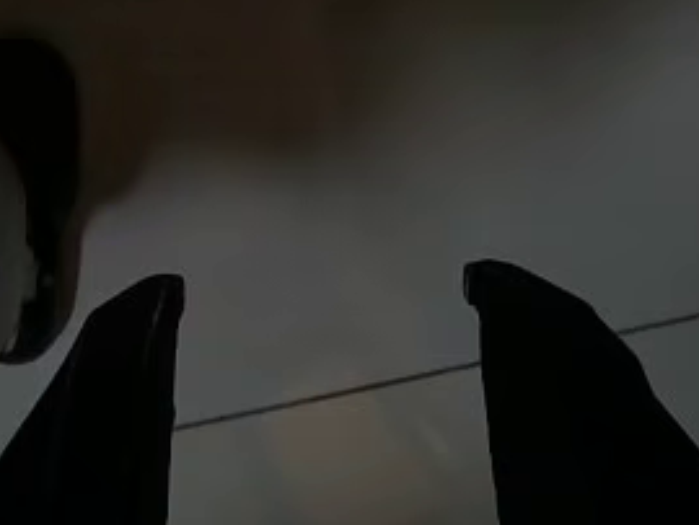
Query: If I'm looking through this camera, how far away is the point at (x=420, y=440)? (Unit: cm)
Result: Roughly 67.5 cm from the viewpoint.
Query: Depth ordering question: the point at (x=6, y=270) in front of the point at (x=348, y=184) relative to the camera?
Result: Yes.
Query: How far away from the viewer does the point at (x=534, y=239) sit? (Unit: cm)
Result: 65.9 cm from the camera.
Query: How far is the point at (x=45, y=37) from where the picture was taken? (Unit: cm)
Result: The point at (x=45, y=37) sits about 56.2 cm away.
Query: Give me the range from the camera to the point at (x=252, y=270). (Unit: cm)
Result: The depth is 62.4 cm.
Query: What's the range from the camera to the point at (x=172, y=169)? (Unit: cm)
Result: I'd say 59.7 cm.
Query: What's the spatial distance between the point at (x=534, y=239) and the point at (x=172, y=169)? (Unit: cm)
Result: Roughly 22.7 cm in a straight line.
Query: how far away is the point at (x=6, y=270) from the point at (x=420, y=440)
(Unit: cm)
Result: Straight line: 37.0 cm.
